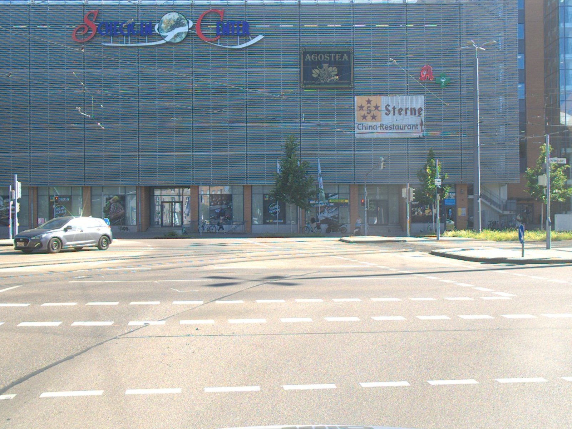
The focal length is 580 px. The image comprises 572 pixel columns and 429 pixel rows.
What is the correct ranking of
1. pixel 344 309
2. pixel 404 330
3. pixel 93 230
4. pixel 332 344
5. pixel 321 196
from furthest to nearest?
1. pixel 321 196
2. pixel 93 230
3. pixel 344 309
4. pixel 404 330
5. pixel 332 344

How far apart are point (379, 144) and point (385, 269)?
142 ft

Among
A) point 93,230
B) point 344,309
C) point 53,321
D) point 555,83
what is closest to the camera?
point 53,321

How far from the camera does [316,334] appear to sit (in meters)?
7.24

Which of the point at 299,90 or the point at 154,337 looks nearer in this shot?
the point at 154,337

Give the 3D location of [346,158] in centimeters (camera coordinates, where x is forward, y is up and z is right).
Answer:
(5754, 536, 607)

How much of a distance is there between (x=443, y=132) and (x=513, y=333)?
5277 centimetres

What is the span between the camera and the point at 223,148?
189ft

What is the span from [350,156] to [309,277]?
45.1 metres

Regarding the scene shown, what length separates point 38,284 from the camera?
39.6ft

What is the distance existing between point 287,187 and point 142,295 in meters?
38.2

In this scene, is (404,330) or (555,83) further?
(555,83)

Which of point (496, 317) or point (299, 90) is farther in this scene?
point (299, 90)

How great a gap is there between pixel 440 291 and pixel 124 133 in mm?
51092

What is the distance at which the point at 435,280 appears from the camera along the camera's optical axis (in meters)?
12.8

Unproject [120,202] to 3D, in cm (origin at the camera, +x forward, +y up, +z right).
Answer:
(5825, 116, -1658)

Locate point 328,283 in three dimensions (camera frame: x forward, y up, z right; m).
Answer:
(12.23, -1.39, 0.89)

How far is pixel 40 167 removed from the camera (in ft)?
190

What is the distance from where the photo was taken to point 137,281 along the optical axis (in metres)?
12.7

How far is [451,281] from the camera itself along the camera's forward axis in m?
12.5

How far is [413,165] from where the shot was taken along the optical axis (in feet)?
188

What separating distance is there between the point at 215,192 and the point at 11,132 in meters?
20.8

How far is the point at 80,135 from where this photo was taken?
5781cm
